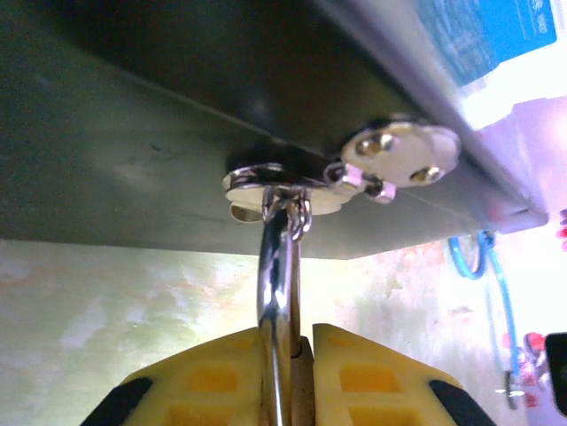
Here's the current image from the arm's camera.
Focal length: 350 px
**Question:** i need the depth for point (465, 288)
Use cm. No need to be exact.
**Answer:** 38 centimeters

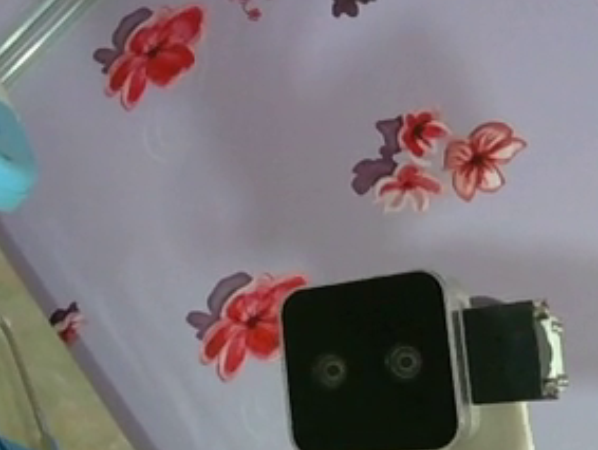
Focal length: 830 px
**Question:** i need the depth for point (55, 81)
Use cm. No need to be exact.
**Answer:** 83 centimeters

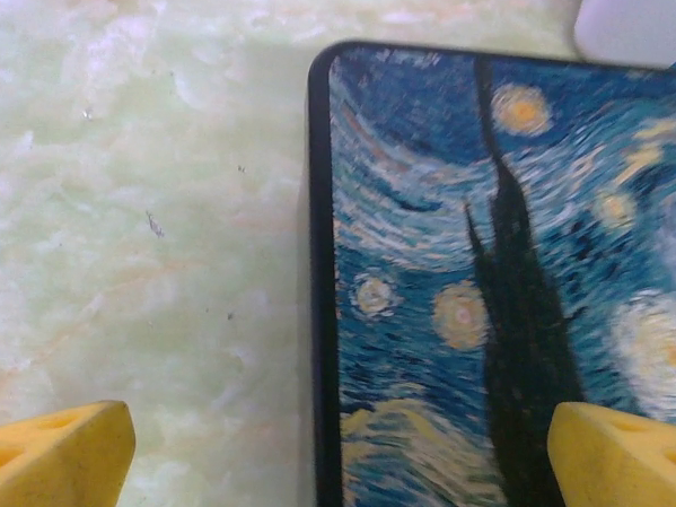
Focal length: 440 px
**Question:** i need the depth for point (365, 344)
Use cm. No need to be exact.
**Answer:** 10 centimeters

